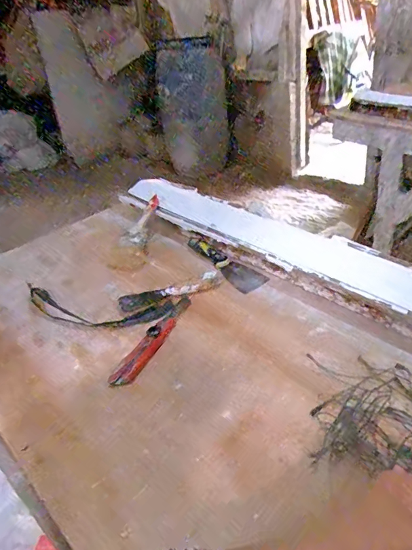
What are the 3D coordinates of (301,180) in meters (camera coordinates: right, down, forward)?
(0.660, -0.649, 2.802)

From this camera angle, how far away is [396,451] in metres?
0.44

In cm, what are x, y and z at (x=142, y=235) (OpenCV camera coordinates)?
(-12.3, -7.8, 82.3)

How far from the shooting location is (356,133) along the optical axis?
4.642 ft

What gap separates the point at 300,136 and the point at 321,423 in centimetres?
251.2

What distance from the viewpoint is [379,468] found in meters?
0.42

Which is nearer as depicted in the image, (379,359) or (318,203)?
(379,359)

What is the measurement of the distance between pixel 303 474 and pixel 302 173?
259.7 centimetres

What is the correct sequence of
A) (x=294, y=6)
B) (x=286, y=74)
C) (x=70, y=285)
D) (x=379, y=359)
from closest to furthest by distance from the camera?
1. (x=379, y=359)
2. (x=70, y=285)
3. (x=294, y=6)
4. (x=286, y=74)

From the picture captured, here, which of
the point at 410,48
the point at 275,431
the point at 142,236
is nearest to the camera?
the point at 275,431

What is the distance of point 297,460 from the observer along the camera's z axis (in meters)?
0.45

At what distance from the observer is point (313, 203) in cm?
258.0

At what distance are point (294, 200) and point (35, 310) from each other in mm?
2216

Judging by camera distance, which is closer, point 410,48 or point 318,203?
point 410,48

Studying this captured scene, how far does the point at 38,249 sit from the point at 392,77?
195.9 cm

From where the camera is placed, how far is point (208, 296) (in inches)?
27.23

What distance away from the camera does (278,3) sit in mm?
2287

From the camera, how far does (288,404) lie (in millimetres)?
502

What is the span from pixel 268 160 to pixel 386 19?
1.06 meters

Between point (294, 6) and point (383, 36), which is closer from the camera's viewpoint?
point (383, 36)

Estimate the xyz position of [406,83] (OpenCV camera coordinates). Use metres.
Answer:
(0.985, -0.934, 1.957)

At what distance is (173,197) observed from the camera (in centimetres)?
88.1

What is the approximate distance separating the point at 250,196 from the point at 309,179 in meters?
0.45
